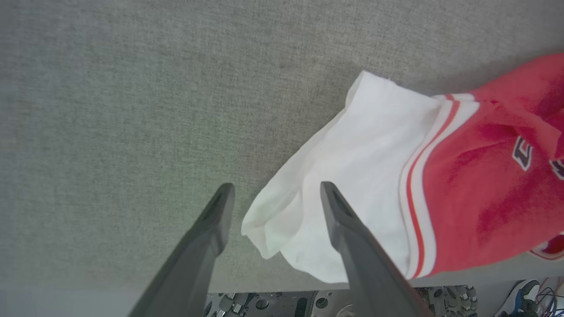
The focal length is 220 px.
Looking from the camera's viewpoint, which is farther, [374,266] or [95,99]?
[95,99]

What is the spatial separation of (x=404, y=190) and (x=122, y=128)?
15.7 cm

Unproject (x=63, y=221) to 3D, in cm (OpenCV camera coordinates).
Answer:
(-12.8, 4.1, 12.1)

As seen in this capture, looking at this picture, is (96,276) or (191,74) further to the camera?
(96,276)

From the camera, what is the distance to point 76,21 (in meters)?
0.094

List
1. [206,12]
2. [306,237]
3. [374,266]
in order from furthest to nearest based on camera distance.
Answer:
[306,237]
[206,12]
[374,266]

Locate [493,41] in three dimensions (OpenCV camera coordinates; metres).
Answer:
(0.123, -0.064, 0.118)

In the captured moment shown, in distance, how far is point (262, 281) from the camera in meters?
0.152

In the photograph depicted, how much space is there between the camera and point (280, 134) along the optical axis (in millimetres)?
119

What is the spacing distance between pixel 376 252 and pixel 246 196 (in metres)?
0.081

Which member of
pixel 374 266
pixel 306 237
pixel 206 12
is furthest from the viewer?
pixel 306 237

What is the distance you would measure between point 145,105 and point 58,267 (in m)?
0.127

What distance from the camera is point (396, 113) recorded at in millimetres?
112

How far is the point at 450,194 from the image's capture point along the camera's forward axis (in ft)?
0.439

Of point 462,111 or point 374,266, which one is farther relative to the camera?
point 462,111

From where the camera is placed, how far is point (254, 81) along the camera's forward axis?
0.109m

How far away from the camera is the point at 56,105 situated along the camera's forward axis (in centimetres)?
10.2

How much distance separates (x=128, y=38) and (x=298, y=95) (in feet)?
0.279

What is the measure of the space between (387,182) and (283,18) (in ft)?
0.337

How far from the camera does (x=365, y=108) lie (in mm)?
110

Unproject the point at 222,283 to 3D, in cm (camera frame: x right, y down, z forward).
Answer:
(-4.1, 9.2, 15.0)

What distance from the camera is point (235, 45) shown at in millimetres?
104

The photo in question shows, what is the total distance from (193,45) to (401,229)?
0.155m
